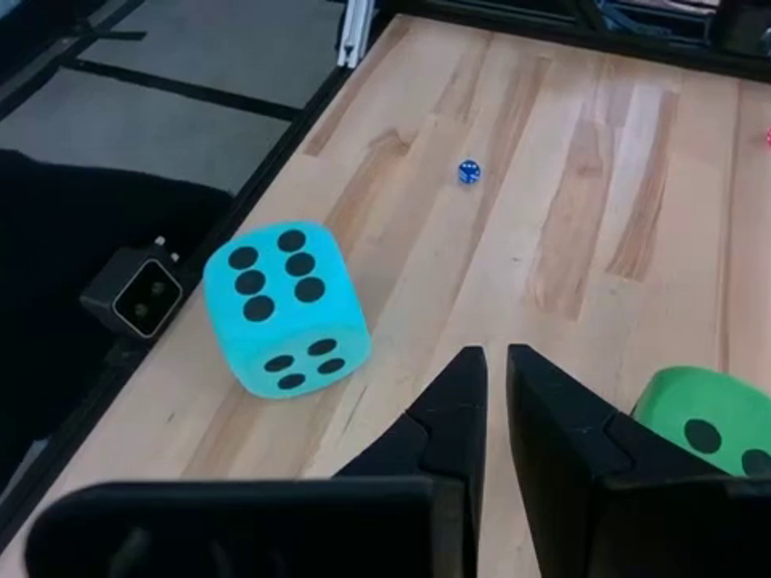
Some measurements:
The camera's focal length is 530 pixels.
<question>What is the lateral distance, with direction, from the gripper tips to the teal die?</question>
<answer>10.5 centimeters left</answer>
<question>find the forward offset of the teal die from the fingertips along the gripper's axis</question>
<answer>roughly 16.9 centimeters</answer>
